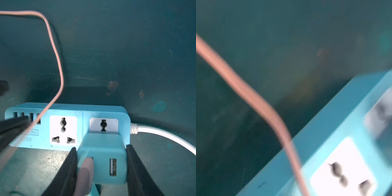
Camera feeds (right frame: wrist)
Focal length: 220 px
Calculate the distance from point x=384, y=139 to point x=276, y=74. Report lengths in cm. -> approx. 7.5 cm
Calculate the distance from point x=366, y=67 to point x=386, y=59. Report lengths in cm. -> approx. 2.4 cm
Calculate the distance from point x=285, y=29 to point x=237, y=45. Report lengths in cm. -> approx. 3.8 cm
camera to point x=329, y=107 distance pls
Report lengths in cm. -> approx. 16.3 cm
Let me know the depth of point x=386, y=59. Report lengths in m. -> approx. 0.204 m
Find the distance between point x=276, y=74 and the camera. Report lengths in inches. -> approx. 5.8 in
